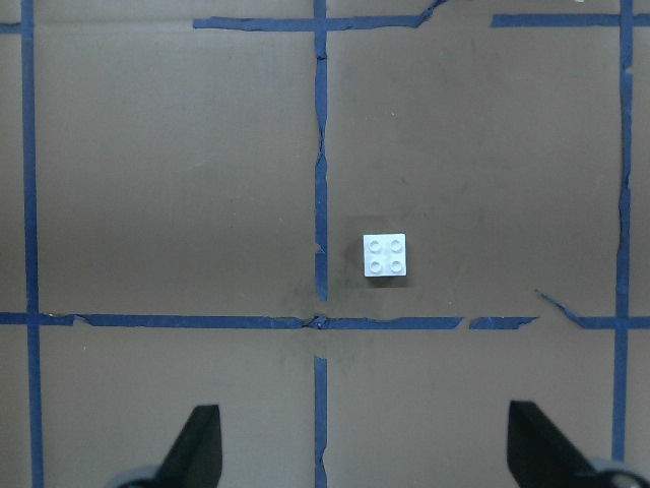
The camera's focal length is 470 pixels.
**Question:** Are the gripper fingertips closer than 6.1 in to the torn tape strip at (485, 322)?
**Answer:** no

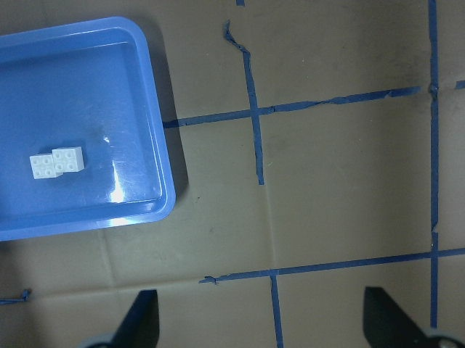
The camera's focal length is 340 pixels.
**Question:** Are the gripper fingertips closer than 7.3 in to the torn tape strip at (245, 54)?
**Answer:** no

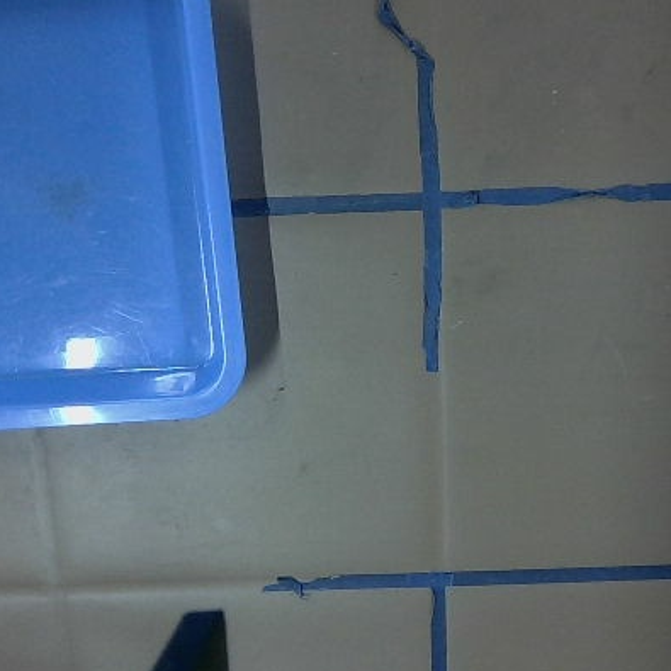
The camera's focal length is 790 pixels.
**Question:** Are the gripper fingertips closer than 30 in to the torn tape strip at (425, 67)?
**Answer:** yes

